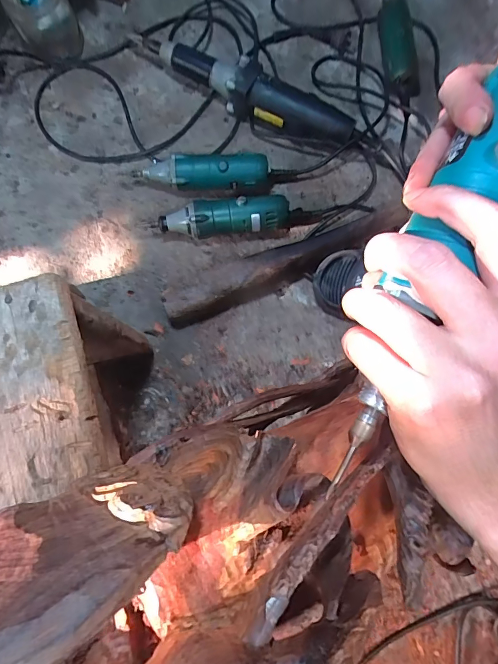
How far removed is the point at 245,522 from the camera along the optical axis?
0.602 feet

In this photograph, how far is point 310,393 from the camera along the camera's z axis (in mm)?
391

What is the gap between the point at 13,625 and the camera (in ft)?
0.40

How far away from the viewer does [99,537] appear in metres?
0.16

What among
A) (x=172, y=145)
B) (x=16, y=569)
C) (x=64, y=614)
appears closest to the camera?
(x=64, y=614)

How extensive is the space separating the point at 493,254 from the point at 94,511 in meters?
0.20

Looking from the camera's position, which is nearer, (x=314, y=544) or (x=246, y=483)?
(x=314, y=544)

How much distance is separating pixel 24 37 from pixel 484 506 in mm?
821

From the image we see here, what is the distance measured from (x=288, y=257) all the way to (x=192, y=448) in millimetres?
387

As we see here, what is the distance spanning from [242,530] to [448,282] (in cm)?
14.0

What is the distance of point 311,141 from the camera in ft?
2.18

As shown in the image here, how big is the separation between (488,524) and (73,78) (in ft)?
2.69

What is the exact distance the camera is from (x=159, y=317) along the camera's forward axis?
1.985ft

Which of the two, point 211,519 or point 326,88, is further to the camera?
point 326,88

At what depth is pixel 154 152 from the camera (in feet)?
2.15

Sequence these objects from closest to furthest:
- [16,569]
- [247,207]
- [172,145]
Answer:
[16,569], [247,207], [172,145]

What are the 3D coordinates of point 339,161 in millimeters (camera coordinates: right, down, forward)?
(152, -287, 672)

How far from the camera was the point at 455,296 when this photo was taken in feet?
0.51

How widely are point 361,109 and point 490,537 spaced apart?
0.71 metres

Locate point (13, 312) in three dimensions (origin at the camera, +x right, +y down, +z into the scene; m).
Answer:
(-0.178, -0.015, 0.301)

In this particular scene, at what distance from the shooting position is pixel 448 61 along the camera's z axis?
736 mm

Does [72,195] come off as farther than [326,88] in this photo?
No

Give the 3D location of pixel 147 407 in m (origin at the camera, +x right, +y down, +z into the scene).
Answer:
(-0.148, 0.110, 0.580)
